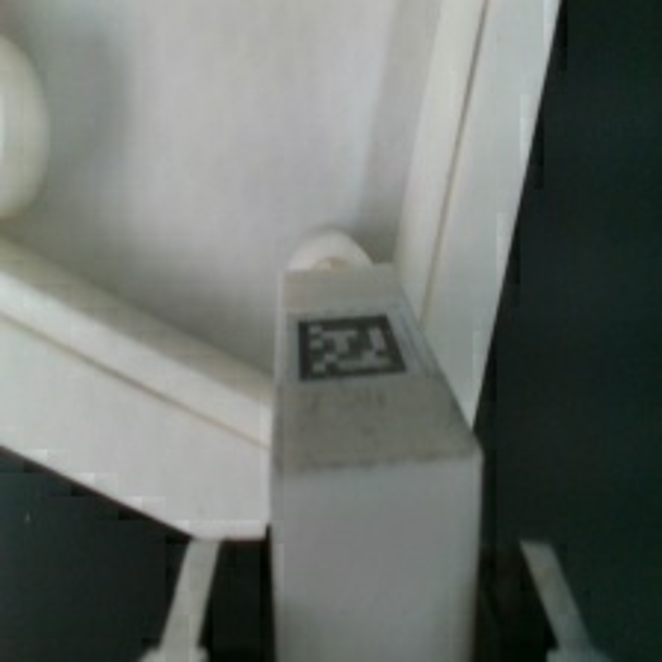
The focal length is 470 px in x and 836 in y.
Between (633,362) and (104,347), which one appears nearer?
(104,347)

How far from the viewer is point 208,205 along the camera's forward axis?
16.1 centimetres

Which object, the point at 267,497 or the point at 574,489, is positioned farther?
the point at 574,489

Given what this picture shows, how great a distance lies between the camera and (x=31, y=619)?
171 mm

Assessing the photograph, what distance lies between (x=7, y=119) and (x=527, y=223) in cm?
16.7

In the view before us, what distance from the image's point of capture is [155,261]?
0.16 meters

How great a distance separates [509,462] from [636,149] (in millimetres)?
78

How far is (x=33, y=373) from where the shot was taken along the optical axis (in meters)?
0.14

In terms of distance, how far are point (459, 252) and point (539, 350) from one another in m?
0.05

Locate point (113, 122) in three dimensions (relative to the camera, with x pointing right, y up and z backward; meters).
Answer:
(-0.074, 0.038, -0.157)

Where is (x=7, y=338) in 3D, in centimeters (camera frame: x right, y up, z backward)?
(-9.6, -0.2, -13.6)

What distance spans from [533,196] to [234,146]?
0.348 ft

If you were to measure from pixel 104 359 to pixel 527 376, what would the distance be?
0.14m

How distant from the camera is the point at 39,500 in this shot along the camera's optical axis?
167 mm

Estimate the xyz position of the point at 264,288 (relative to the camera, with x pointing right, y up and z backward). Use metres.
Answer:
(-0.025, 0.007, -0.165)

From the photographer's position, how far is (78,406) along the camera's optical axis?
139mm

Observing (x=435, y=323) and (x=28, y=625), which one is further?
(x=28, y=625)

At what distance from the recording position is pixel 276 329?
166mm

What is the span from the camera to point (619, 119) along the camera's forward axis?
6.60 inches

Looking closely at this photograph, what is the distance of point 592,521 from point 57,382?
0.19m

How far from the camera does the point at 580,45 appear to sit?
164 millimetres
